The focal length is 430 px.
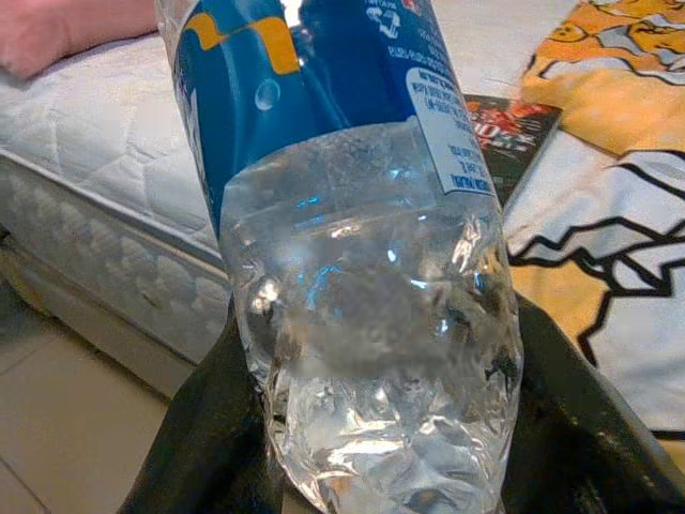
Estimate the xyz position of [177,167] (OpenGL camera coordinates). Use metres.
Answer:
(-0.176, 0.095, -0.464)

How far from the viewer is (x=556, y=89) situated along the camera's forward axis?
1.398 ft

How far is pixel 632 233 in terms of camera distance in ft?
0.89

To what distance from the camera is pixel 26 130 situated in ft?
1.99

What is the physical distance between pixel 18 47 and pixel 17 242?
0.40 meters

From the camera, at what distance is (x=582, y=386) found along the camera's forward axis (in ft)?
0.20

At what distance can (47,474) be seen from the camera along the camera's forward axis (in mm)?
806

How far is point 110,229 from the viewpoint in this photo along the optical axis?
21.01 inches

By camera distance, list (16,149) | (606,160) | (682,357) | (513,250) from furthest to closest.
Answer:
1. (16,149)
2. (606,160)
3. (513,250)
4. (682,357)

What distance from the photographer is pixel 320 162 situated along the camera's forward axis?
68 millimetres

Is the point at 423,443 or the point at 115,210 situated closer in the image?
the point at 423,443

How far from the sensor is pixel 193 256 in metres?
0.44

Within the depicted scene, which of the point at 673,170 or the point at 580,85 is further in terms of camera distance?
the point at 580,85

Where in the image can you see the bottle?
(353,236)

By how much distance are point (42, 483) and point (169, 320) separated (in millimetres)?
514

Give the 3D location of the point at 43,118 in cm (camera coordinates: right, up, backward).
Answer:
(-41.3, 19.2, -60.1)

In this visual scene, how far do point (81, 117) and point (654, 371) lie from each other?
662 millimetres
